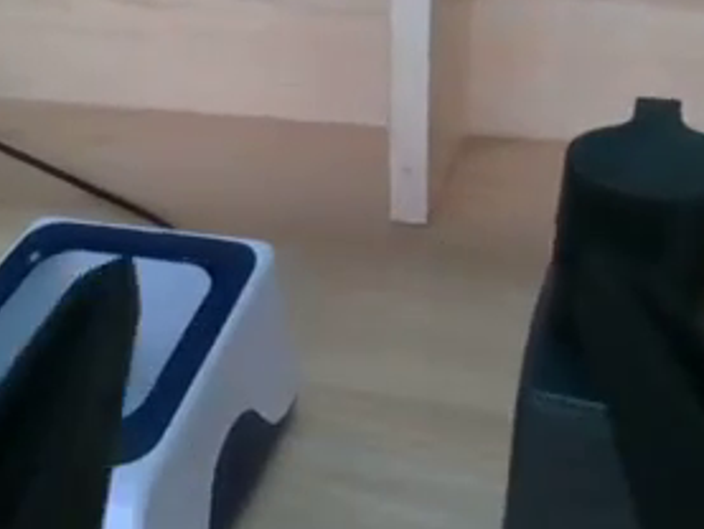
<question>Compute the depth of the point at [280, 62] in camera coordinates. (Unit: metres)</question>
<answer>0.496</answer>
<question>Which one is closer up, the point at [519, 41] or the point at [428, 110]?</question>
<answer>point at [428, 110]</answer>
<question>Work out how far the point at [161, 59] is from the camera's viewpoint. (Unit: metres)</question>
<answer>0.518</answer>
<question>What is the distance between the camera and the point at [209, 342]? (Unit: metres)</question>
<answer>0.237</answer>
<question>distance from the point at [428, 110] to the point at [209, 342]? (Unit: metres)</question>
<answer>0.179</answer>
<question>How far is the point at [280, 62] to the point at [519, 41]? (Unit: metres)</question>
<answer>0.138</answer>
